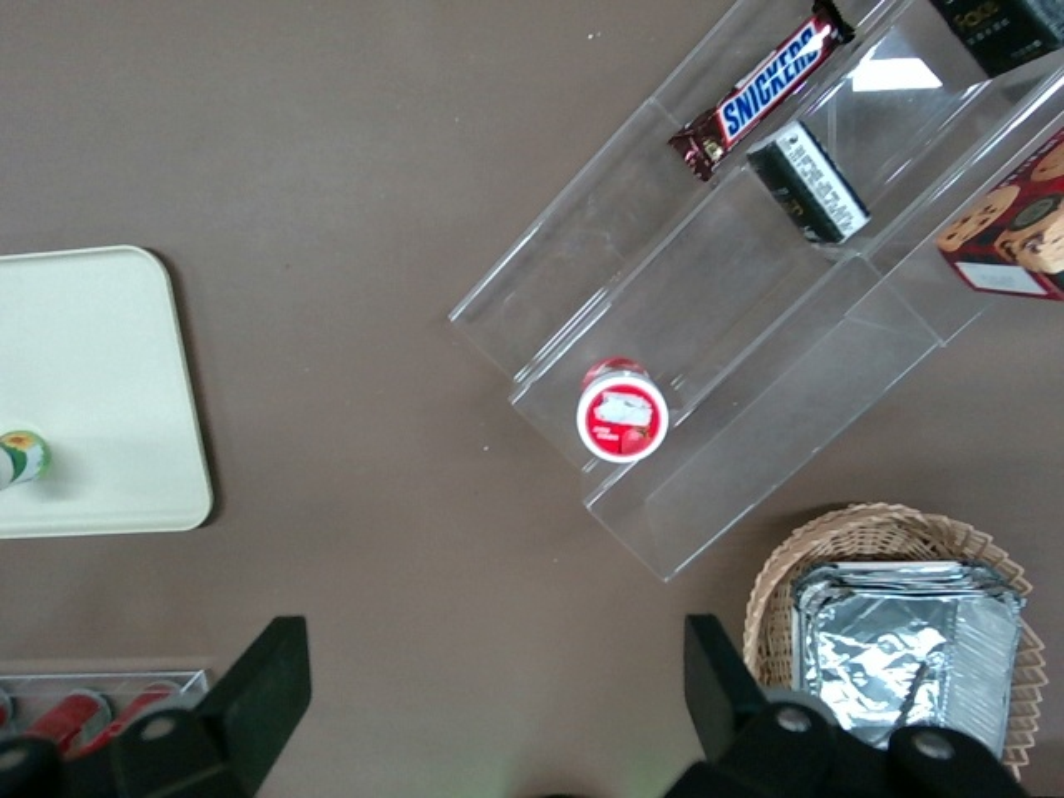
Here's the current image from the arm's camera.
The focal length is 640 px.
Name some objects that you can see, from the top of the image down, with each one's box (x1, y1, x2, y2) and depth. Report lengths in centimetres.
Snickers bar: [670, 0, 853, 181]; 46.3 cm
small black box: [748, 121, 869, 243]; 37.2 cm
red cookie box: [936, 130, 1064, 301]; 30.6 cm
white rectangular tray: [0, 246, 213, 539]; 58.5 cm
red white round container: [577, 357, 668, 464]; 38.2 cm
green white container: [0, 431, 52, 490]; 58.6 cm
wicker basket: [743, 504, 1047, 778]; 52.6 cm
silver foil package: [793, 562, 1024, 755]; 52.9 cm
clear plastic bin: [0, 670, 209, 738]; 67.2 cm
red can: [25, 690, 111, 755]; 62.9 cm

